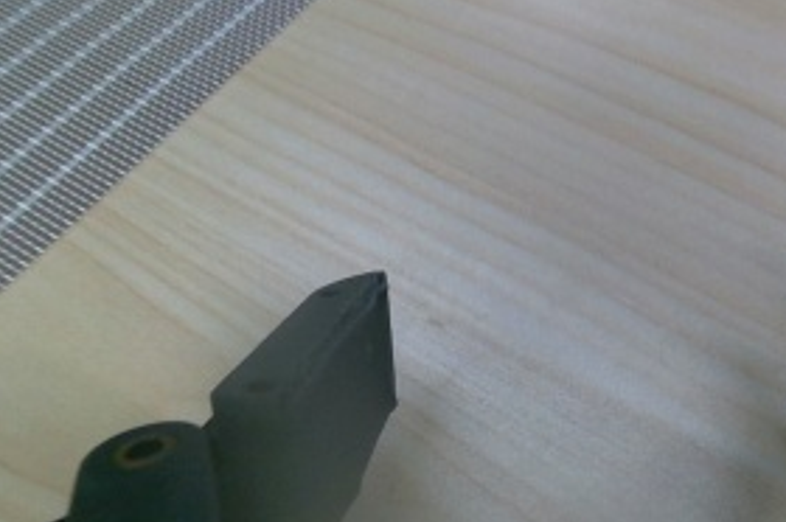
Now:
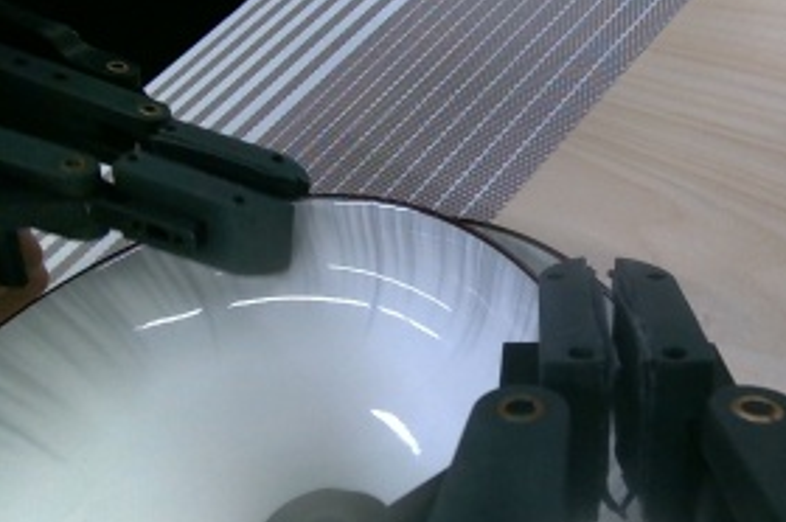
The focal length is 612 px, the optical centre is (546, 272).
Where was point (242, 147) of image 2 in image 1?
moved
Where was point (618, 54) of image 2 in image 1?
[194, 75]
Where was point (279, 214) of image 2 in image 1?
moved
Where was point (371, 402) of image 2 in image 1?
out of view
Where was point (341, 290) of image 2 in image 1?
out of view
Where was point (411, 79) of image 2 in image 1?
out of view
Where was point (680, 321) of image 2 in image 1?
on the gripper
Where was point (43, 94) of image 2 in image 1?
out of view
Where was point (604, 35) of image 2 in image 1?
[180, 36]
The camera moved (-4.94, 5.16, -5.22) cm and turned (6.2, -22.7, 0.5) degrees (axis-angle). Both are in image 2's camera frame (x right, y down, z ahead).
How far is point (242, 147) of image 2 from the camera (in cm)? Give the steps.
Same point in image 1: it moved, so can't triangulate
Estimated depth ≈ 16.0 cm
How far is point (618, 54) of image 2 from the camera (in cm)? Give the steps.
Same point in image 1: (194, 75)
Lens distortion: small
Without the rotation = (194, 75) rotated by (-6.2, 22.7, -0.5) degrees = (472, 168)
Disparity in x = 472 − 618 = -146 px
Pixels from centre = 472 − 546 = -74 px
Depth = (focal length × move right − pixels from centre × move ahead) / disparity = (612 × (-4.94) − (-74) × (-5.22)) / (-146) = (-3023.28 − 386.28) / (-146) = -3409.56 / (-146) = 23.4 cm
